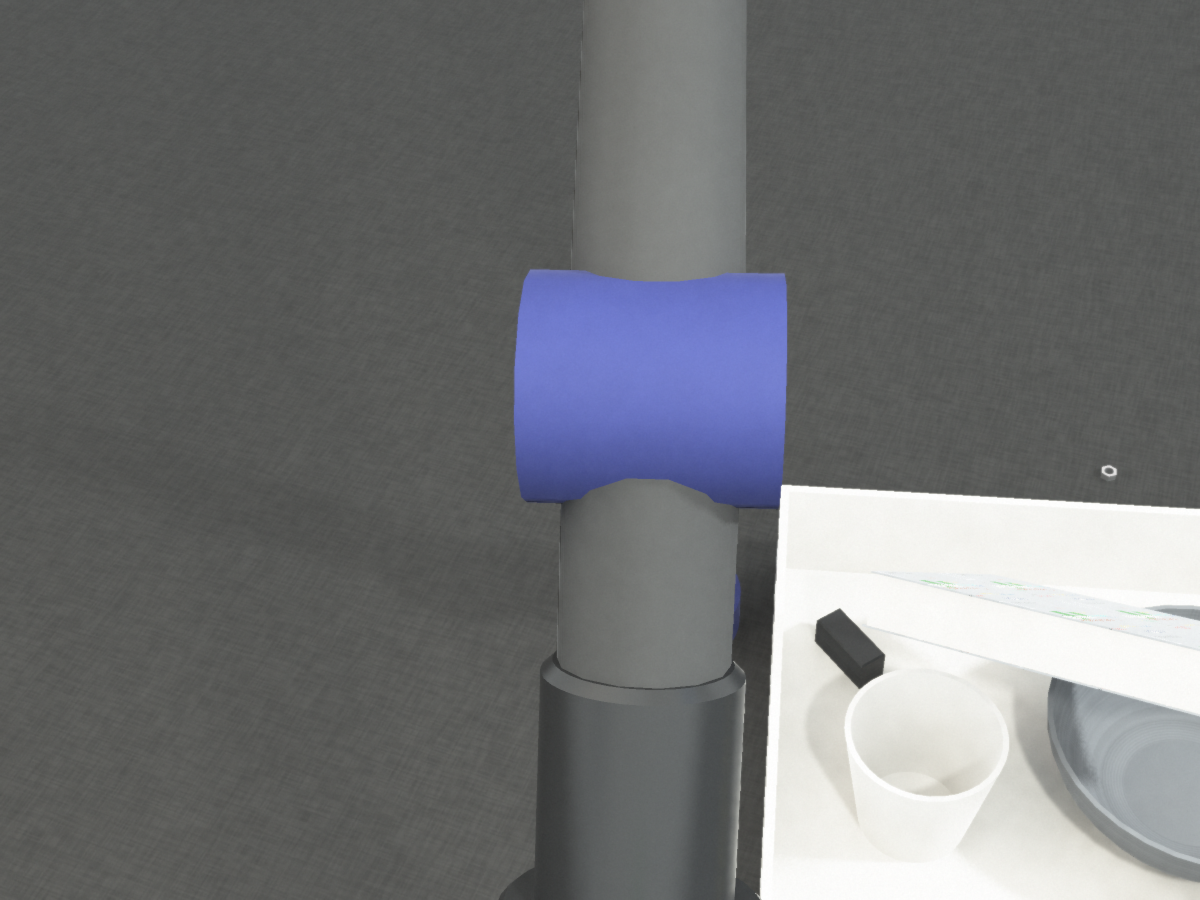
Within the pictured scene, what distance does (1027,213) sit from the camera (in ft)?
4.334

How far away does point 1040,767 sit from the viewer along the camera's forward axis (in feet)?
3.075

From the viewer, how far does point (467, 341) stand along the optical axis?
1.229 meters

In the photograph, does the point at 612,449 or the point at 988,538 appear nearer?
the point at 612,449

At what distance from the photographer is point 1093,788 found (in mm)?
912

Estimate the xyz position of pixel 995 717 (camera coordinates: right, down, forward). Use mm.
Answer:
(212, 143, 868)

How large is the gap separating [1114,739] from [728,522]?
62.5 centimetres

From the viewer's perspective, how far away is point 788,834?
35.87 inches

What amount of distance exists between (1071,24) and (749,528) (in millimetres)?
724

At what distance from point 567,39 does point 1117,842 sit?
0.960 m

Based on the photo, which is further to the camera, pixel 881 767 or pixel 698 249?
pixel 881 767

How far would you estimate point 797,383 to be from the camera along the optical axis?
118.4 centimetres

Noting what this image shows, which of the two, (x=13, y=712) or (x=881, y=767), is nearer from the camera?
(x=881, y=767)

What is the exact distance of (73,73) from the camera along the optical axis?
1525 mm

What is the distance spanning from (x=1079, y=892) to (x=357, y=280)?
2.347ft

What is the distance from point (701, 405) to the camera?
14.70 inches

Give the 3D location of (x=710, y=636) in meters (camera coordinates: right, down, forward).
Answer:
(0.027, 0.046, 0.398)
